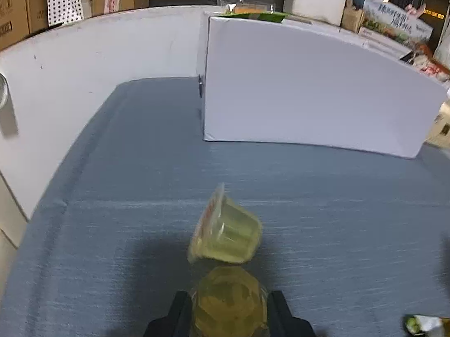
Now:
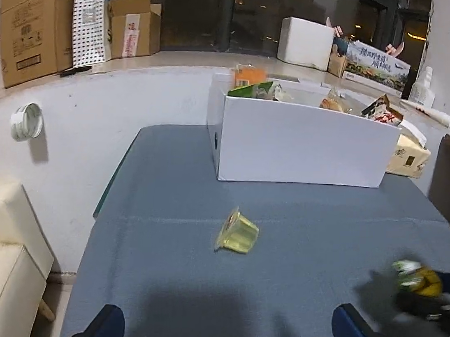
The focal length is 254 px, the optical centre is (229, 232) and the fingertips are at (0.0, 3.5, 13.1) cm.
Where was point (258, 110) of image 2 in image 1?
[257, 37]
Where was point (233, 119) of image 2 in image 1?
[221, 50]
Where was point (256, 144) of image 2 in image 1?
[259, 86]
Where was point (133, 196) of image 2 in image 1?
[81, 170]
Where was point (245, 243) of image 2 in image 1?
[239, 248]
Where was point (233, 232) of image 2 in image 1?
[218, 230]
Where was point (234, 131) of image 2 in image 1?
[225, 65]
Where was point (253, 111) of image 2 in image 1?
[251, 38]
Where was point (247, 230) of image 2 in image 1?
[242, 224]
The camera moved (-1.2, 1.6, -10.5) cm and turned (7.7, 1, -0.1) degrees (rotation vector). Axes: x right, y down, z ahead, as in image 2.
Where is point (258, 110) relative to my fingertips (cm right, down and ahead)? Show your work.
In image 1: (257, 37)
Lens distortion: too large to triangulate
Depth by eye ≈ 27.5 cm
Right of the camera ≈ 3.4 cm
Down from the camera ≈ -14.6 cm
Offset = (right, down, depth) - fingertips = (3.4, -14.6, 27.5) - (0.0, 3.5, 13.1) = (3.4, -18.1, 14.4) cm
If I closed now, would that point be between the fingertips? no
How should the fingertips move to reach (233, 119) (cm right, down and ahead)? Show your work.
In image 1: (221, 50)
Lens distortion: too large to triangulate
Depth by eye ≈ 28.1 cm
Right of the camera ≈ 0.4 cm
Down from the camera ≈ -13.5 cm
Offset = (right, down, depth) - fingertips = (0.4, -13.5, 28.1) - (0.0, 3.5, 13.1) = (0.4, -17.0, 15.0) cm
If I closed now, would that point be between the fingertips? no
